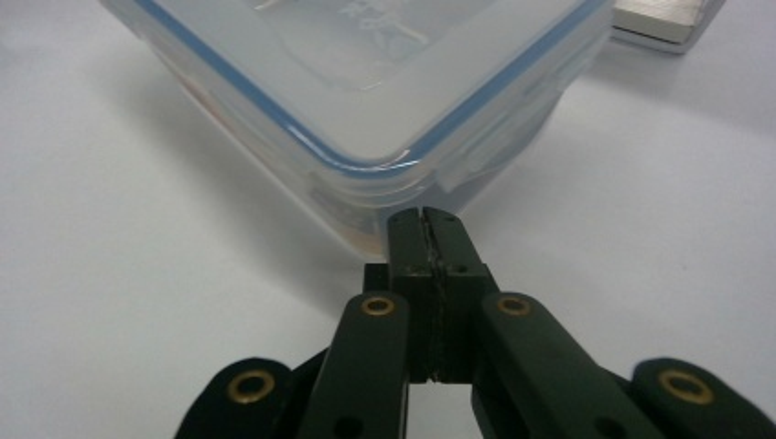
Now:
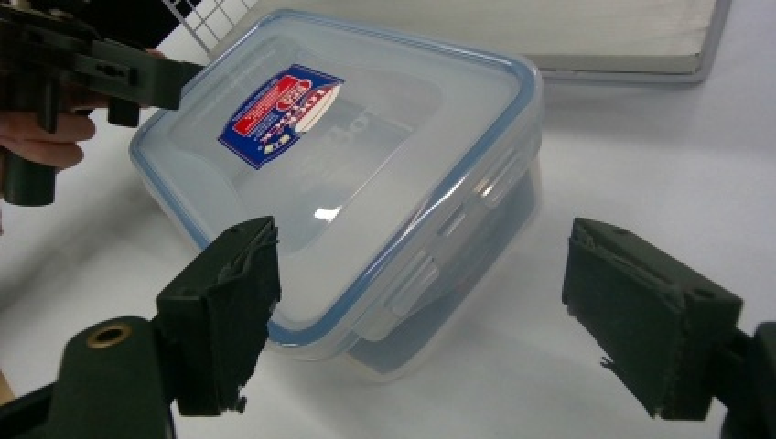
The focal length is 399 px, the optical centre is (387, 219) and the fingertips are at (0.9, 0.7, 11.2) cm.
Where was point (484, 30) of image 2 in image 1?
out of view
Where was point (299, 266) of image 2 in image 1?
[367, 102]
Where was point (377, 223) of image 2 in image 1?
[460, 73]
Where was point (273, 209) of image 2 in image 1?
[321, 43]
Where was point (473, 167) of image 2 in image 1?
[560, 42]
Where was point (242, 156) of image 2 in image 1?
out of view
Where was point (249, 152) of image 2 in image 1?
out of view
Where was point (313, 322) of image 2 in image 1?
[391, 158]
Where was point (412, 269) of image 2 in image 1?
[494, 125]
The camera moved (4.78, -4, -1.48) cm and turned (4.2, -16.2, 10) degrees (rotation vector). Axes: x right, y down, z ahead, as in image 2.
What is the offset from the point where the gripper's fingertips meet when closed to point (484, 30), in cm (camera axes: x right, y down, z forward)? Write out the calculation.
Same point in image 1: out of view, so can't triangulate
Depth ≈ 24.3 cm
Right of the camera = (x − centre x) × depth ÷ focal length = (484 − 387) × 24.3 ÷ 399 = 5.9 cm
Down from the camera = (y − centre y) × depth ÷ focal length = (30 − 219) × 24.3 ÷ 399 = -11.5 cm
From the fingertips = (right, down, depth) − fingertips = (5.9, -11.5, 24.3) − (0.9, 0.7, 11.2) = (5.0, -12.2, 13.1) cm
Between the fingers? no
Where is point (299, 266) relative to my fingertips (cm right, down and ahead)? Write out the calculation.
Same point in image 1: (367, 102)
Lens distortion: small
Corrected for the turn = (367, 102) rotated by (-4.2, 16.2, -10) degrees = (462, 127)
Disparity in x = 462 − 299 = 163 px
Pixels from centre = 462 − 387 = 75 px
Depth = (focal length × move right − pixels from centre × move ahead) ÷ disparity = (399 × 4.78 − 75 × (-1.48)) ÷ 163 = (1907.22 − (-111)) ÷ 163 = 2018.22 ÷ 163 = 12.4 cm
Right of the camera = (x − centre x) × depth ÷ focal length = (299 − 387) × 12.4 ÷ 399 = -2.7 cm
Down from the camera = (y − centre y) × depth ÷ focal length = (266 − 219) × 12.4 ÷ 399 = 1.5 cm
From the fingertips = (right, down, depth) − fingertips = (-2.7, 1.5, 12.4) − (0.9, 0.7, 11.2) = (-3.6, 0.8, 1.2) cm
Between the fingers? maybe
